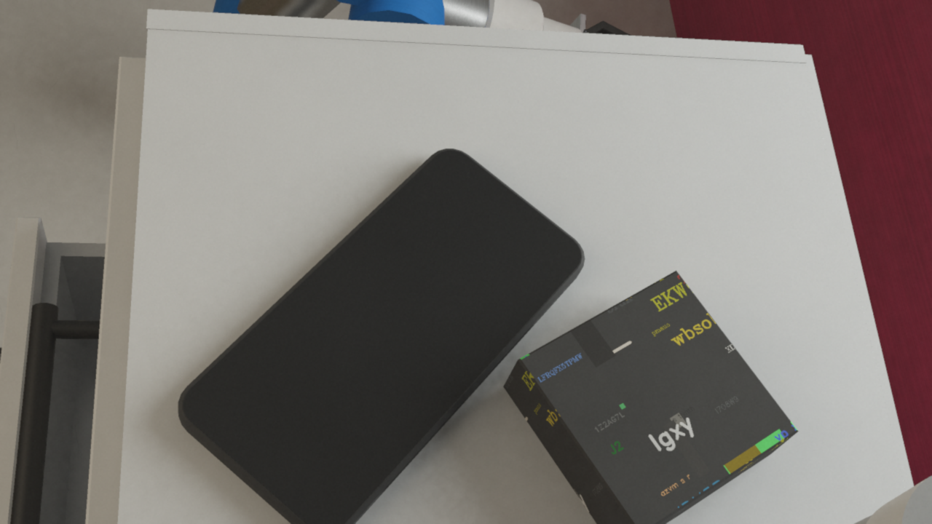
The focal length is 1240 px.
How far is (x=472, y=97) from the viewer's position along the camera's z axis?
1.725ft

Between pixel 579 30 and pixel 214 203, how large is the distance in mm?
694

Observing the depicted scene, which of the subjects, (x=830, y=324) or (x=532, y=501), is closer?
(x=532, y=501)

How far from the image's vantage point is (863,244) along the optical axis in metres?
1.067

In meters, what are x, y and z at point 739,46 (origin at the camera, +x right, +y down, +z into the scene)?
(0.125, -0.098, 0.564)

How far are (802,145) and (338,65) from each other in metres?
0.206

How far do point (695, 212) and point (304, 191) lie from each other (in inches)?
6.41

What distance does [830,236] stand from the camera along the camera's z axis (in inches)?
20.67

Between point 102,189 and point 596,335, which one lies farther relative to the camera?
point 102,189

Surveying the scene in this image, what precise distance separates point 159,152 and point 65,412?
254mm

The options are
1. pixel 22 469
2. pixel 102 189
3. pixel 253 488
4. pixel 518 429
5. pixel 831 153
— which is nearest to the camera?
pixel 253 488

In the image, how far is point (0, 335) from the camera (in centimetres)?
118.5

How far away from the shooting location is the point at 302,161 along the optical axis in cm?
49.7

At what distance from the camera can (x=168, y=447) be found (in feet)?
1.425

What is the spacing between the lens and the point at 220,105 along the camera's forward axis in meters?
0.502

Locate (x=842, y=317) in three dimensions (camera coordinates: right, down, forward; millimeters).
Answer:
(154, 23, 507)

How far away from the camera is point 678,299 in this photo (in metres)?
0.465

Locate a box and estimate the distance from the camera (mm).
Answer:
(647,407), 442 mm
